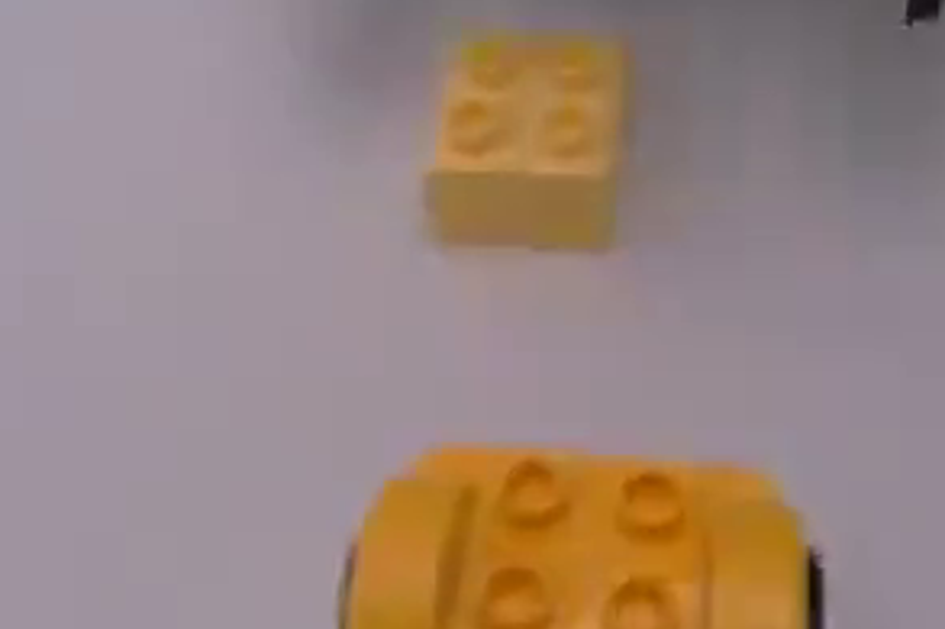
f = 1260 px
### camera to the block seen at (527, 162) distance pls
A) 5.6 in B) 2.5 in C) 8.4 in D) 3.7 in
C

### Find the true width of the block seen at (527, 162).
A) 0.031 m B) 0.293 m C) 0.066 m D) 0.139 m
A

